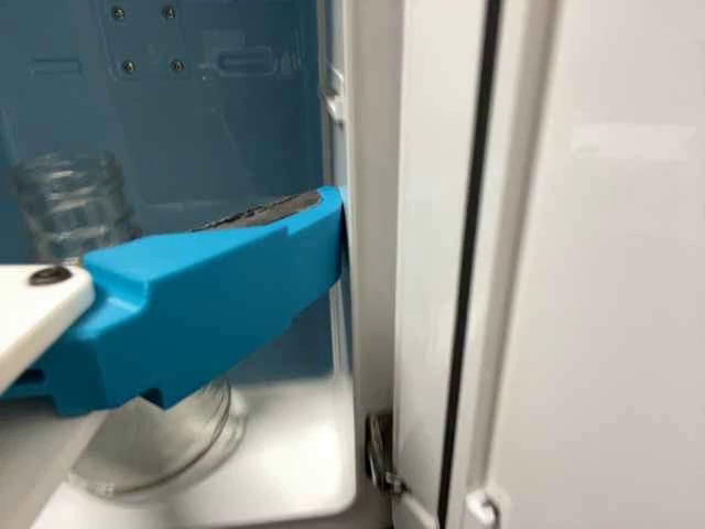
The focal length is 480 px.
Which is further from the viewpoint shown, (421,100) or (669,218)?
(421,100)

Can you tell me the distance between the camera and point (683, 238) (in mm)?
81

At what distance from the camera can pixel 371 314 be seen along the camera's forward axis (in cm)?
16.5

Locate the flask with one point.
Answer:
(69, 204)

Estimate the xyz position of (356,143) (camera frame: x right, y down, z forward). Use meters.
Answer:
(0.002, -0.036, 0.141)

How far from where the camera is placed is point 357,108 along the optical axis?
136 mm

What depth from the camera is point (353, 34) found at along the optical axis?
0.423ft

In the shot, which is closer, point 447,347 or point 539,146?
point 539,146

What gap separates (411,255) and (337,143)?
55 mm

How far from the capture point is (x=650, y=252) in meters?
0.086

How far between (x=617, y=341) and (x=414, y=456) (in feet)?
0.301

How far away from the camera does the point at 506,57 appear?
0.097 metres

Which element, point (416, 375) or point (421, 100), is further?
point (416, 375)

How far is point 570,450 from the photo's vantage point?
0.112 metres

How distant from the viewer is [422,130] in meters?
0.123

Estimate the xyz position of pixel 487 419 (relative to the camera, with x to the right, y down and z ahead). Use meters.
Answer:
(0.038, 0.042, 0.131)

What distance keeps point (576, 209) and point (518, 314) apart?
0.100 feet
